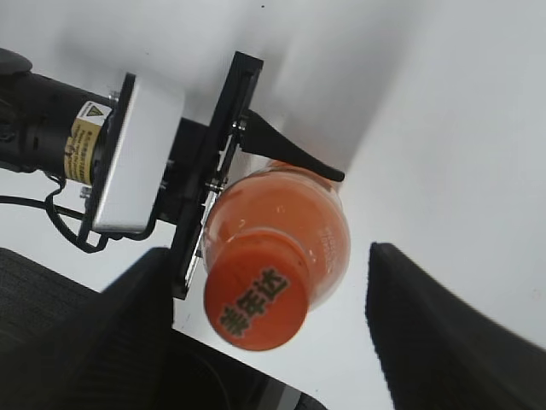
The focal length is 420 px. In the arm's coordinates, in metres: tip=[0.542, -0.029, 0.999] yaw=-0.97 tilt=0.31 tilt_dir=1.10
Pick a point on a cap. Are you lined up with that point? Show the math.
Cap: pixel (257, 299)
Going straight down, the gripper lands at: (270, 277)
Gap right in the picture ~ -0.002 m
Gap up in the picture ~ -0.002 m
Picture right, in the arm's axes = (cos(yaw), sin(yaw)) = (cos(-0.97), sin(-0.97)) = (0.565, -0.825)
Picture up, in the arm's axes = (-sin(yaw), cos(yaw)) = (0.825, 0.565)
Move = gap right * picture right + gap up * picture up = -0.002 * (0.565, -0.825) + (-0.002) * (0.825, 0.565) = (-0.003, 0.001) m
Target = tip + move = (0.542, -0.029) + (-0.003, 0.001) = (0.539, -0.028) m
Length of the move = sqrt((-0.003)**2 + 0.001**2) = 0.003 m
Lined up (within 0.02 m)? 0.003 < 0.02, so yes
